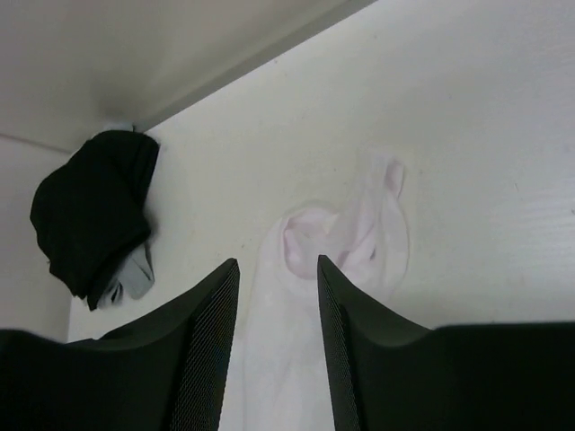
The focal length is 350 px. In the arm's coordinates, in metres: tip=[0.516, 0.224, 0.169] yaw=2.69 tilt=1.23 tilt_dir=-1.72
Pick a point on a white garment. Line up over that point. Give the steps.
White garment: at (364, 237)
Spot straight below the gripper: (407, 279)
Gap right in the picture ≈ -0.030 m
Gap up in the picture ≈ 0.034 m
Picture right, in the arm's axes = (cos(yaw), sin(yaw)) = (cos(2.69), sin(2.69)) = (-0.900, 0.436)
Picture up, in the arm's axes = (-sin(yaw), cos(yaw)) = (-0.436, -0.900)
Move = gap right × picture right + gap up × picture up = -0.030 × (-0.900, 0.436) + 0.034 × (-0.436, -0.900) = (0.012, -0.044) m
Target = tip + move = (0.516, 0.224) + (0.012, -0.044) = (0.528, 0.180) m
Distance to move = √(0.012² + (-0.044)²) = 0.046 m
Lined up before the move (within 0.02 m)? 0.046 ≥ 0.02, so no
